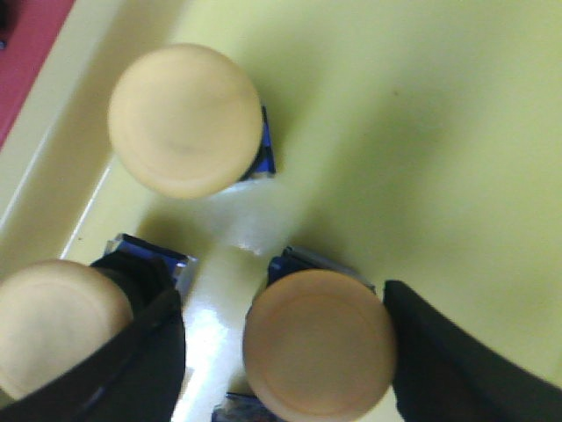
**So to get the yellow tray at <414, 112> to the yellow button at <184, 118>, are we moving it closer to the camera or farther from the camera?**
closer

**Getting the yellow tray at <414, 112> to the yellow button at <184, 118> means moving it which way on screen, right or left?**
left

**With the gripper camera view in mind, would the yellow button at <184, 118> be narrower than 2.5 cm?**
Nope.

